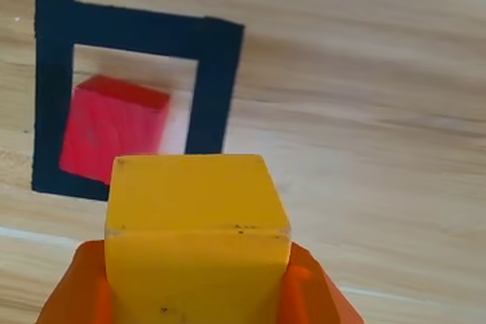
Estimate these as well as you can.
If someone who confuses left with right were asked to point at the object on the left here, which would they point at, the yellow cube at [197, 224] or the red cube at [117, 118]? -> The yellow cube
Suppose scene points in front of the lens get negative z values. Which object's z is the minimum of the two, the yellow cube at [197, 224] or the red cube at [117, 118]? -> The red cube
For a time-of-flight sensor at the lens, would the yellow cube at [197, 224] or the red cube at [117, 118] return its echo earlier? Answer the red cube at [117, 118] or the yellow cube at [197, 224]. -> The yellow cube
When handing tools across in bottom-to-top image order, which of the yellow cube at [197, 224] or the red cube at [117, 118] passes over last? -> The red cube
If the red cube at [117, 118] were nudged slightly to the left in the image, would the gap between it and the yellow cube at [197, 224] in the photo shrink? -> No
